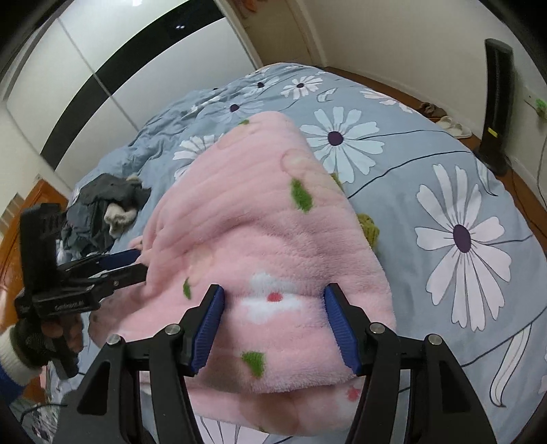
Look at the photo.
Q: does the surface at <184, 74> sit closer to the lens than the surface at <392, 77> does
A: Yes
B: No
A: A: Yes
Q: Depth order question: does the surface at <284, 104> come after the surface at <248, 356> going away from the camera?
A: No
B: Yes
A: B: Yes
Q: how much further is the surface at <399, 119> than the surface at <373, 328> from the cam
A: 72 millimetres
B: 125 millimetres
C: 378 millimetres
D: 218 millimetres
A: D: 218 millimetres
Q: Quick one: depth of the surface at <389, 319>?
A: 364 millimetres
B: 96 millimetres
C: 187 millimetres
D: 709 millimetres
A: B: 96 millimetres
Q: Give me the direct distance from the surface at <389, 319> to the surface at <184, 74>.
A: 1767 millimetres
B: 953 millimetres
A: A: 1767 millimetres
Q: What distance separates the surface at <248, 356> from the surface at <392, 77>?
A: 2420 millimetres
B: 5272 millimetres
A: A: 2420 millimetres
